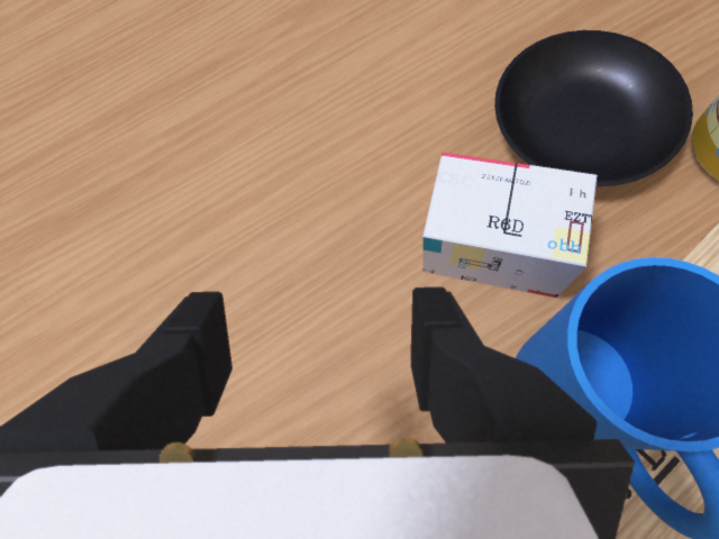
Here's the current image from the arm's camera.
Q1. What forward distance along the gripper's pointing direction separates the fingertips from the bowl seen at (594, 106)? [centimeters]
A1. 21.8 cm.

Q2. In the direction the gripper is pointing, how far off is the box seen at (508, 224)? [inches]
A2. 4.6 in.

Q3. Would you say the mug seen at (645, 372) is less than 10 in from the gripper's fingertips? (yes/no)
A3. Yes.

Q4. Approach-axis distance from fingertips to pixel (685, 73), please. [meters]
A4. 0.230 m.

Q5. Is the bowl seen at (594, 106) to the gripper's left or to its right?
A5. Right.

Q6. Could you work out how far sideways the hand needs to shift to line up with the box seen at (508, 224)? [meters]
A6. 0.088 m to the right.

